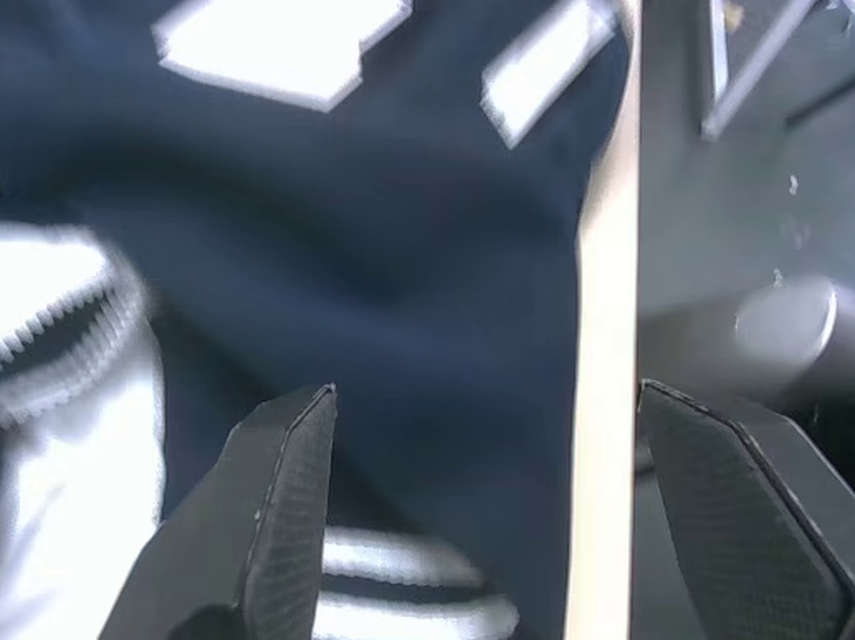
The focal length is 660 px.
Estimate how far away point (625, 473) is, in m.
0.23
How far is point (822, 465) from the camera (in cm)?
7.0
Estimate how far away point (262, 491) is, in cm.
6.8
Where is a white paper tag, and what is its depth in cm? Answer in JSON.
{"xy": [539, 65], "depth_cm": 26.1}
